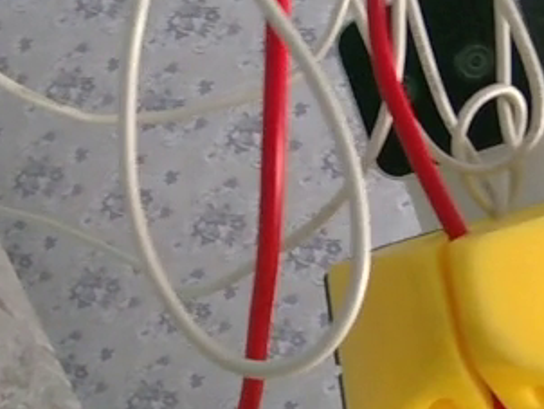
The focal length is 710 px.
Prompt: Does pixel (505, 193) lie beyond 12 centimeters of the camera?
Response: yep

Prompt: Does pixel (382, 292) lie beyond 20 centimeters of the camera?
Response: nope

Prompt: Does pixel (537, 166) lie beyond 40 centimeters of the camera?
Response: nope

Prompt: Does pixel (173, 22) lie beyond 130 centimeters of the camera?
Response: nope

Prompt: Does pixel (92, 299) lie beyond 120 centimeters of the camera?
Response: nope

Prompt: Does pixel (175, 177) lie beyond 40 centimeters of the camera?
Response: yep

